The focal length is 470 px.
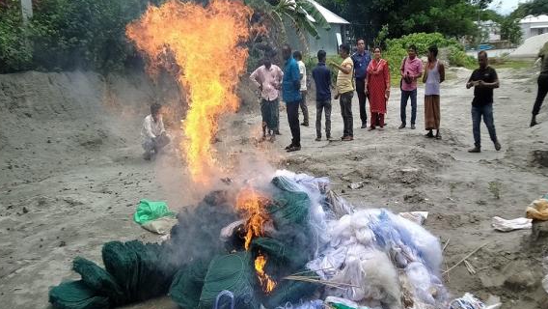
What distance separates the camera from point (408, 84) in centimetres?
1138

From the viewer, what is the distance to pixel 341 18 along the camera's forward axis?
3144 cm

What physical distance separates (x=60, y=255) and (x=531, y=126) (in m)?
10.6

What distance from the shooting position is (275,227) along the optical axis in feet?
16.2

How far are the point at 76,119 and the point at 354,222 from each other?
10369 mm

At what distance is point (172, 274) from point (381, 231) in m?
2.24

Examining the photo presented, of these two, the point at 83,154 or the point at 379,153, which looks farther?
the point at 83,154

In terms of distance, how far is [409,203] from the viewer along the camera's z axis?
22.5ft

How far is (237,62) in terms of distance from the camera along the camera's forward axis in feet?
26.6

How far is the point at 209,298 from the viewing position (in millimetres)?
4135

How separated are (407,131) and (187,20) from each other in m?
6.42

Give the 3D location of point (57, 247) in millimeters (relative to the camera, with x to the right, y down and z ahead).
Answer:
(-2835, 1222, 6297)

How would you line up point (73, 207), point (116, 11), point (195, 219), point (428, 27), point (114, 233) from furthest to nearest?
point (428, 27) → point (116, 11) → point (73, 207) → point (114, 233) → point (195, 219)

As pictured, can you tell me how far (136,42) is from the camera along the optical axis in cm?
1487

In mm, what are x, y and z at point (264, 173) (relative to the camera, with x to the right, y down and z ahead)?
(-118, 250, 6249)

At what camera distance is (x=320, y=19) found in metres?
20.3

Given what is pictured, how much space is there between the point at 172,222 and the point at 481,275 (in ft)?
13.9

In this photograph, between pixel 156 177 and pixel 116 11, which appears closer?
pixel 156 177

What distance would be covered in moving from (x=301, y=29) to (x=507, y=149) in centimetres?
1272

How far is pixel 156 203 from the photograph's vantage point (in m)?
7.34

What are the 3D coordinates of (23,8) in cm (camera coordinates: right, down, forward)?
(-706, -413, 1368)

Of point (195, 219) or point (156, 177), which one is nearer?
point (195, 219)

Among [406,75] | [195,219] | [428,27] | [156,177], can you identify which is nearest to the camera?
[195,219]
